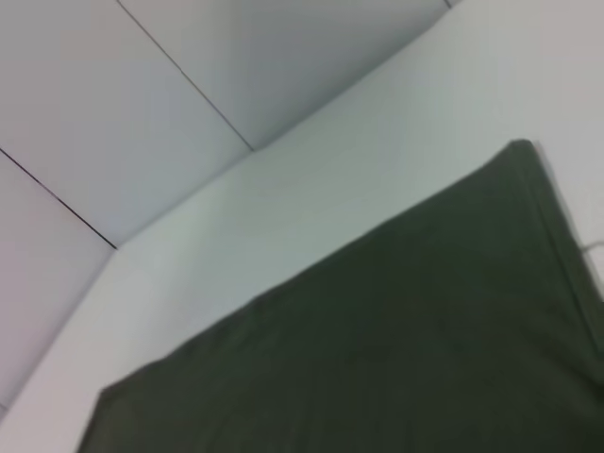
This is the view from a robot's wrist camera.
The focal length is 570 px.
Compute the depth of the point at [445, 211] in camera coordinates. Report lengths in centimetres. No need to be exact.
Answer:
Roughly 45 centimetres.
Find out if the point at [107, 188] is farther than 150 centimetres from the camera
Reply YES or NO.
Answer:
NO
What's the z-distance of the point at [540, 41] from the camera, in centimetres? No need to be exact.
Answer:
I'd say 56 centimetres.
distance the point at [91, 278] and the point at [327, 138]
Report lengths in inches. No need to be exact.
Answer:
roughly 23 inches
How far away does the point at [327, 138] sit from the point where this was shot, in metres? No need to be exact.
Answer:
Close to 0.79 metres.
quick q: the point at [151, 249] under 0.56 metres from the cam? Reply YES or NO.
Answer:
NO
